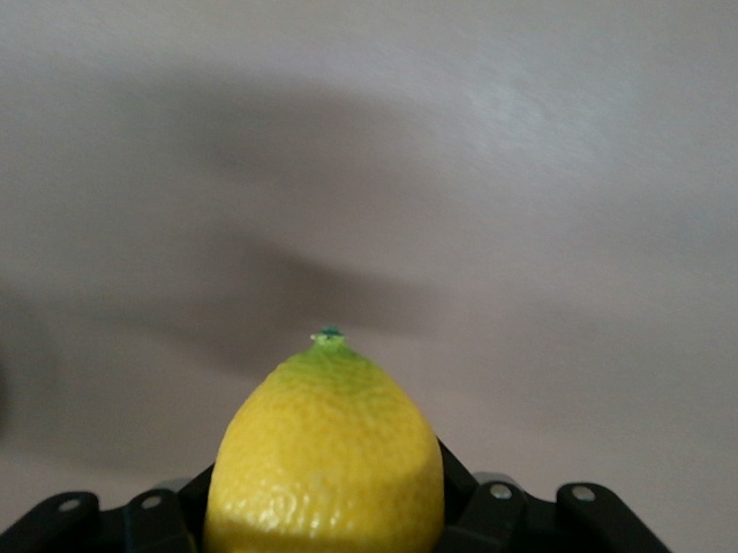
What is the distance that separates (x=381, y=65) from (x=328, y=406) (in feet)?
0.564

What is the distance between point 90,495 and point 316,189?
0.165 metres

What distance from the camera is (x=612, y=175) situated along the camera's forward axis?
22.4 cm

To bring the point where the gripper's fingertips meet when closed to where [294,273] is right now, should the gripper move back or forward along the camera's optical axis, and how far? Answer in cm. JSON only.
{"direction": "forward", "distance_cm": 8.5}

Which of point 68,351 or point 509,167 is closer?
point 509,167

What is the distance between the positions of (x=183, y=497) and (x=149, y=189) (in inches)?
7.00

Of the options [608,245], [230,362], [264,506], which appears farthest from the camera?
[230,362]

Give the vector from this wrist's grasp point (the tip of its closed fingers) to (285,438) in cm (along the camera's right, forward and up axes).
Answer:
(-0.8, -6.8, 2.5)

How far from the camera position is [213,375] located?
273 millimetres

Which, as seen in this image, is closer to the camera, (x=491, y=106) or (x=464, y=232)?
(x=491, y=106)

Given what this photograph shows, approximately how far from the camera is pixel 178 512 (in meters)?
0.098

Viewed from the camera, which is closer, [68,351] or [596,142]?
[596,142]

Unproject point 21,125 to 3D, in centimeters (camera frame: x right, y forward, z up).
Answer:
(-18.0, 22.7, 7.9)

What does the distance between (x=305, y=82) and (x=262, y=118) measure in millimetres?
28

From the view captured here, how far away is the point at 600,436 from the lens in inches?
10.88

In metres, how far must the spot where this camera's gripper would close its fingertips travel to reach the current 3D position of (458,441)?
0.142

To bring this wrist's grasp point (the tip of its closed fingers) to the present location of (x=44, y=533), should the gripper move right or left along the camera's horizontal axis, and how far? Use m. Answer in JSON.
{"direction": "left", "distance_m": 0.059}

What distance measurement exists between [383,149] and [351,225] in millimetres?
43

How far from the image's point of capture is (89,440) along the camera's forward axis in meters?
0.293

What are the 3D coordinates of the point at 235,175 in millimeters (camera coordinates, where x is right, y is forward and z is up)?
(-71, 232, 54)

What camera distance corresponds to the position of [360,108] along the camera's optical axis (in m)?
0.219

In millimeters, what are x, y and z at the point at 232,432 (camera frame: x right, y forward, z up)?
(-33, 106, -37)

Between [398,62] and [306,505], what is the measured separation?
0.194 metres

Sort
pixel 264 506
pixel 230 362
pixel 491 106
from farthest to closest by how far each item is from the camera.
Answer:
pixel 230 362 > pixel 491 106 > pixel 264 506

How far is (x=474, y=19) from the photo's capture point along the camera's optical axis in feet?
0.668

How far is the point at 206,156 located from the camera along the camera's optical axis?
229mm

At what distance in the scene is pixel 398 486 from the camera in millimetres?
94
